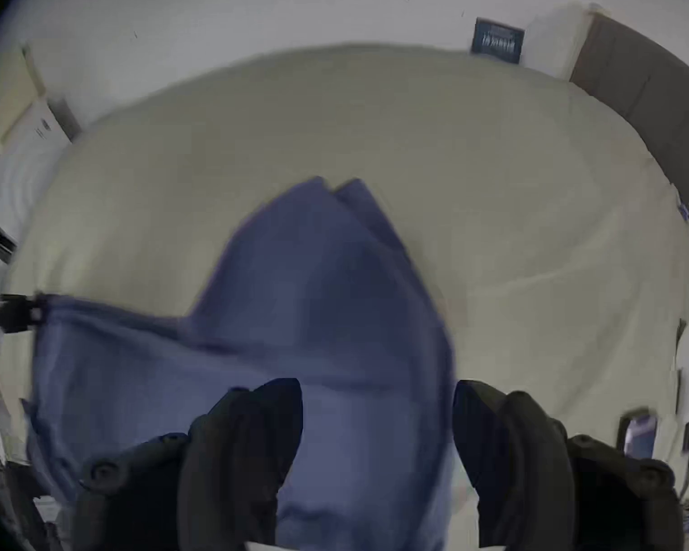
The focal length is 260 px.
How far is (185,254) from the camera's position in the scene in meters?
0.244

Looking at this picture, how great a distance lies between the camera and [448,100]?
0.335m

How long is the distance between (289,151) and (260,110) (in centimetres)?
15.4

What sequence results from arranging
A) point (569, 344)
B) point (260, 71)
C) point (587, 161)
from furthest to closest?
point (260, 71) > point (587, 161) > point (569, 344)

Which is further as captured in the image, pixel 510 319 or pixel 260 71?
pixel 260 71

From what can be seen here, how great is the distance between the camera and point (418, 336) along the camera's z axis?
0.189 m

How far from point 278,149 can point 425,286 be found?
25.0cm

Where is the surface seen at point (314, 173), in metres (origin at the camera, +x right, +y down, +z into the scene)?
(-0.036, -0.114, 0.274)

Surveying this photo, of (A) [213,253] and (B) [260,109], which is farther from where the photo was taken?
(B) [260,109]

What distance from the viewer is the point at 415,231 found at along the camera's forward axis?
0.229 m

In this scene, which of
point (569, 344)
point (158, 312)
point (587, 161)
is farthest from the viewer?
point (587, 161)

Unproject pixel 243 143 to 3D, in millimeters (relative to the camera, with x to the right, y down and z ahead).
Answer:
(-149, -185, 320)

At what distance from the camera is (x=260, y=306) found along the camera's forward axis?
0.686 feet

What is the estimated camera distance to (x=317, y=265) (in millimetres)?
228

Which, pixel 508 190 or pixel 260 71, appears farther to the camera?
pixel 260 71

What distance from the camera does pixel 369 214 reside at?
9.44 inches

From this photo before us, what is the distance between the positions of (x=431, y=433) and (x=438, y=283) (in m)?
0.122

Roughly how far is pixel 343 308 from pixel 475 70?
1.989 ft

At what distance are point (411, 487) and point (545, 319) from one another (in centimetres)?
18.2

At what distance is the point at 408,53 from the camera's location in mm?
472

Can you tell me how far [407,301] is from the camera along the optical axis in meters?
0.204

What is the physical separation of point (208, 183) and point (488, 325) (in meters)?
0.349

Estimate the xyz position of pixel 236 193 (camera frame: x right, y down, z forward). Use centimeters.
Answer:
(-12.7, -9.2, 27.3)
